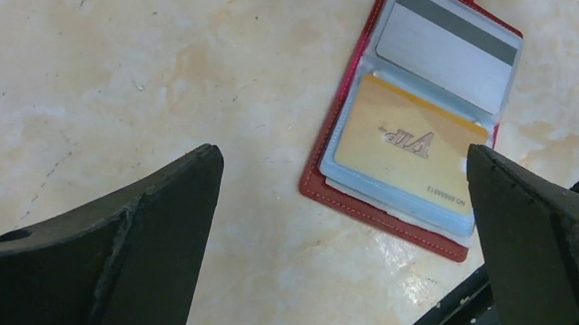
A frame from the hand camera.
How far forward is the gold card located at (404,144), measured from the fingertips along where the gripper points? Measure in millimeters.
54 mm
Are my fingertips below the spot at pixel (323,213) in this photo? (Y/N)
N
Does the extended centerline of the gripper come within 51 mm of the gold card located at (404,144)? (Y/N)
N
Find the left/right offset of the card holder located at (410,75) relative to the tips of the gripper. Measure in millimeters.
Right by 39 mm
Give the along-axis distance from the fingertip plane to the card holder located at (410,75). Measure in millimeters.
91 mm
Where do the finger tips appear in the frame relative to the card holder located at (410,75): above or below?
Below
